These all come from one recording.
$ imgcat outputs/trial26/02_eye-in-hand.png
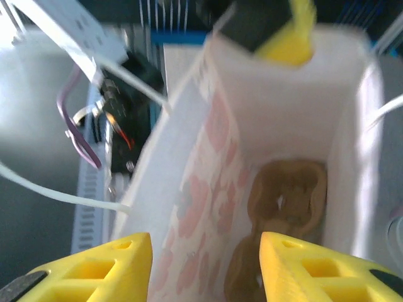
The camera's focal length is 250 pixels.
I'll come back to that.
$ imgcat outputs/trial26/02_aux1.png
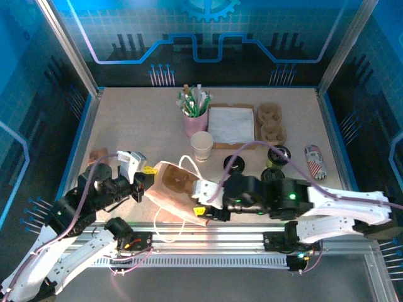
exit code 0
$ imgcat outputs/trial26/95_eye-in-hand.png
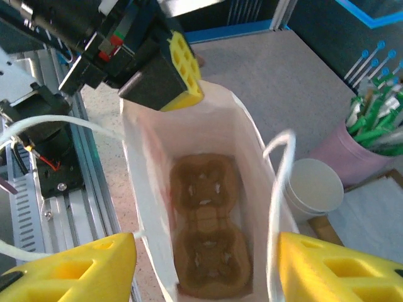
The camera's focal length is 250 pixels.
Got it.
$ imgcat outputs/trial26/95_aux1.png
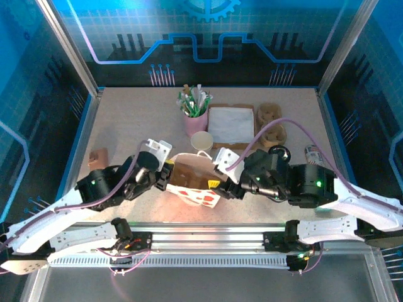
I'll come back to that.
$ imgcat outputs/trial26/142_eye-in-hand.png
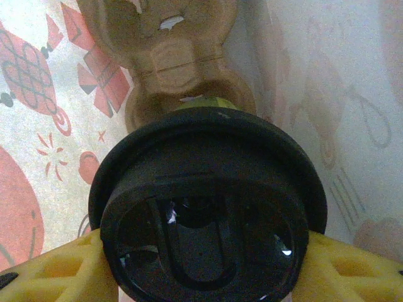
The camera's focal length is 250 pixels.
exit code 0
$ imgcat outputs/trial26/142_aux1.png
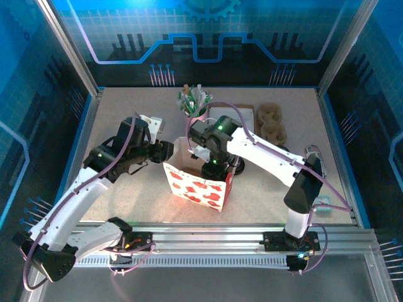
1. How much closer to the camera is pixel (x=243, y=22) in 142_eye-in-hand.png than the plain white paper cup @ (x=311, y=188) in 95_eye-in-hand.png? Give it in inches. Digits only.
6.7
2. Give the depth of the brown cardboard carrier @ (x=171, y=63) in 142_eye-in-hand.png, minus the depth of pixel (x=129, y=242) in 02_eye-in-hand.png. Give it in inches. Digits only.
4.2
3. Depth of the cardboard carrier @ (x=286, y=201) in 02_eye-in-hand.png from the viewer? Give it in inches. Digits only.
14.2
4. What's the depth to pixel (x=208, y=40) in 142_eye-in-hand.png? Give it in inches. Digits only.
7.4
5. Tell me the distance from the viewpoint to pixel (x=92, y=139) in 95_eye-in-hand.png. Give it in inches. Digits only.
19.8
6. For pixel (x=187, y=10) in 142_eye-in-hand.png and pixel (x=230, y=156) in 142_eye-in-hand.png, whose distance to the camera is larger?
pixel (x=187, y=10) in 142_eye-in-hand.png
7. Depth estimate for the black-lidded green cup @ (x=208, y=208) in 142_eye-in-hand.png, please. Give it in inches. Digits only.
3.0
